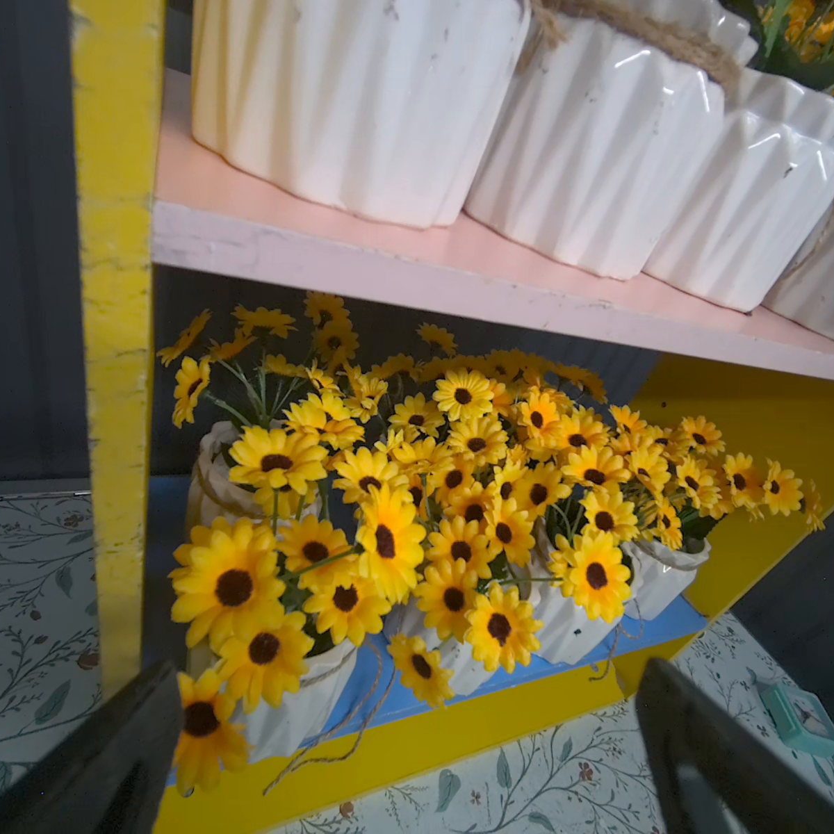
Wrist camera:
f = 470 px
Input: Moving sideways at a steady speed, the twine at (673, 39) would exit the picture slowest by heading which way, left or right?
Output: left
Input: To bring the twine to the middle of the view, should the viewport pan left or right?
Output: right
